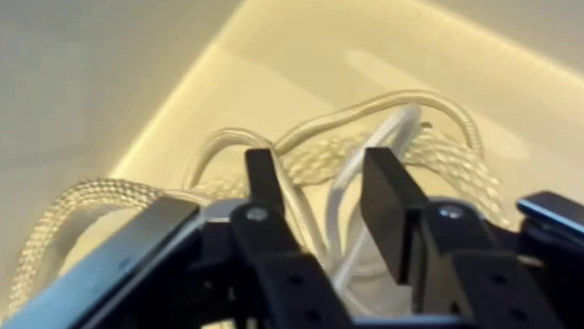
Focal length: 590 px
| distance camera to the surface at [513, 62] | 0.32 m |
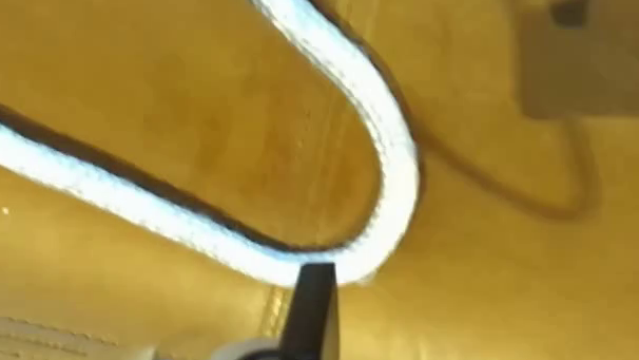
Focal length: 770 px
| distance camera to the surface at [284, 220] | 0.30 m |
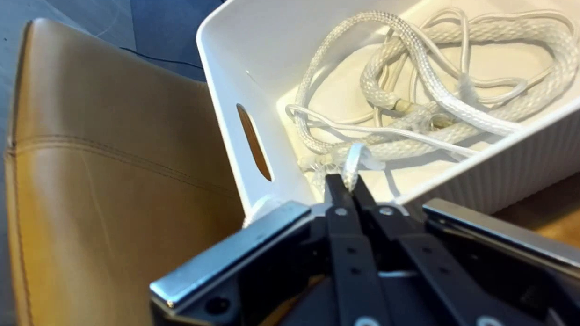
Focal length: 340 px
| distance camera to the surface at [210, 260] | 0.10 m |
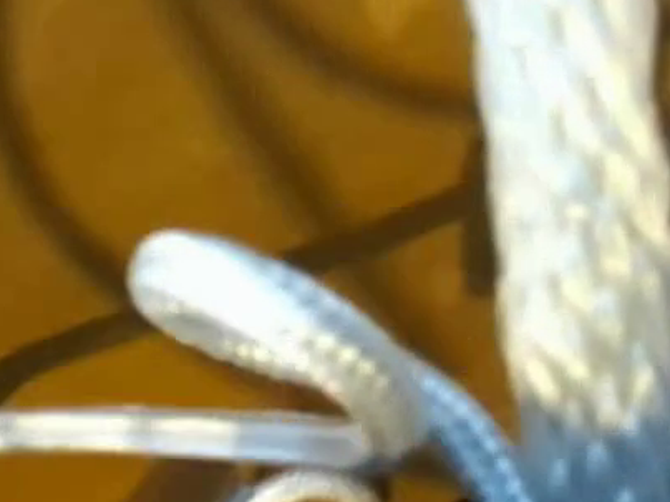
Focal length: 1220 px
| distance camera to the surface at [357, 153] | 0.22 m |
